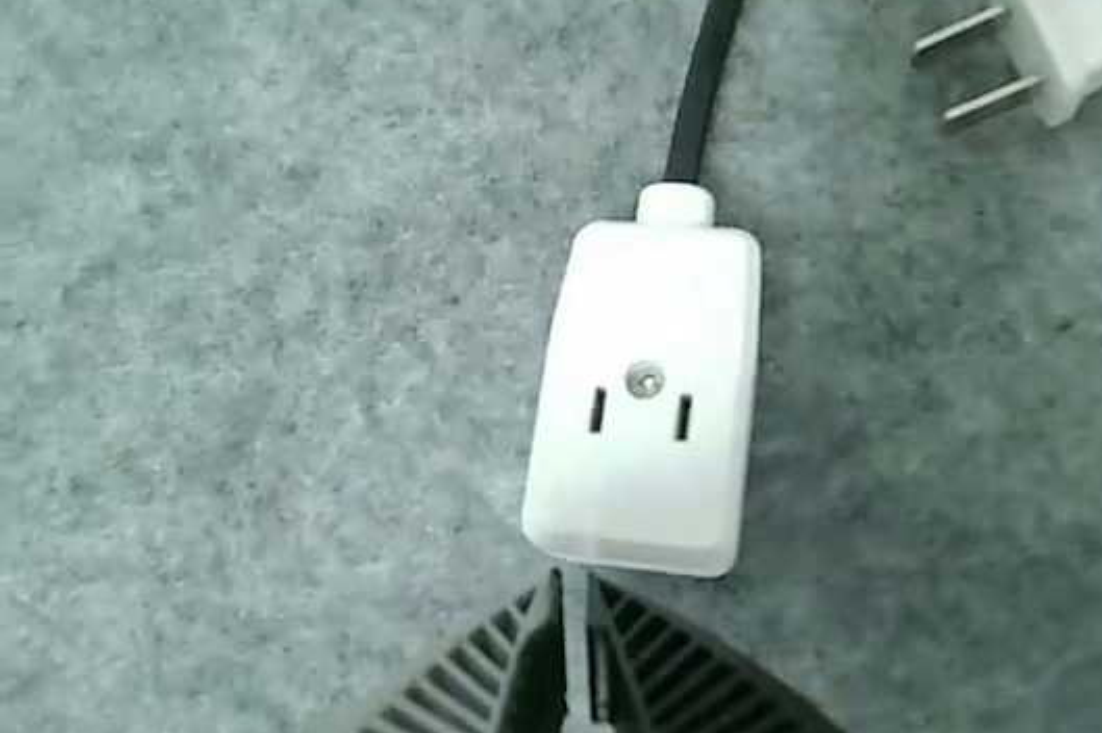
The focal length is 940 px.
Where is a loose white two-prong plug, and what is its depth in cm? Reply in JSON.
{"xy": [1063, 28], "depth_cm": 13.5}
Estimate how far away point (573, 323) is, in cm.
13.3
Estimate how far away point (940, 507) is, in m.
0.14
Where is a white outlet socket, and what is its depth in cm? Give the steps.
Location: (642, 427)
Endpoints: (626, 567), (668, 184)
Apparent size = √((668 − 626)² + (567 − 184)²) = 385 px
Real size ≈ 5.7 cm
Depth = focal length × real size / apparent size = 940 × 5.7 / 385 = 13.9 cm
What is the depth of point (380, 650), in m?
0.15
